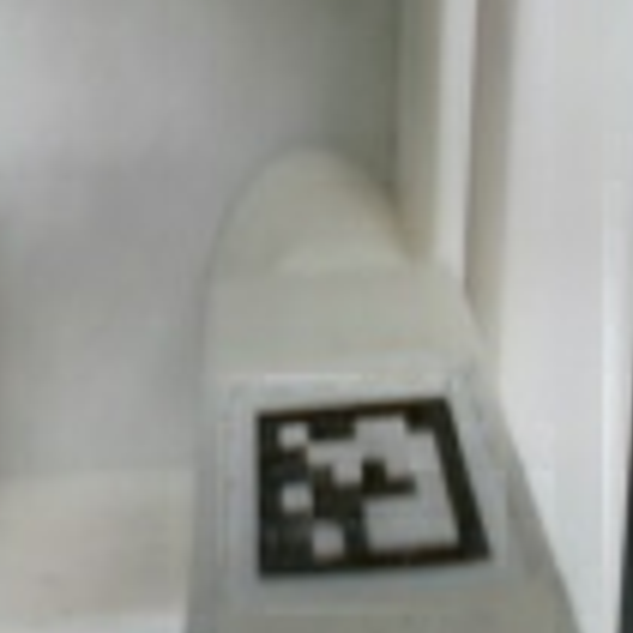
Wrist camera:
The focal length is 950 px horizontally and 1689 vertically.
I'd like to know the distance between pixel column 461, row 250 and pixel column 322, row 105. (in centimetres) Answer: About 2.7 cm.
What's the z-distance of pixel column 455, row 87 from the camera? (in centimetres) Answer: 13.4 cm.
Can you measure pixel column 587, row 226 to pixel column 262, row 9? (in centimetres) Answer: I'd say 5.2 cm.
Say the depth of pixel column 461, row 250. (in centimetres) Answer: Pixel column 461, row 250 sits about 13.7 cm away.
distance from camera to pixel column 539, row 328? (in centimetres) Answer: Close to 13.4 cm.
Tell me the distance from the viewpoint to pixel column 322, row 105. (in centimetres) Answer: That's 15.0 cm.
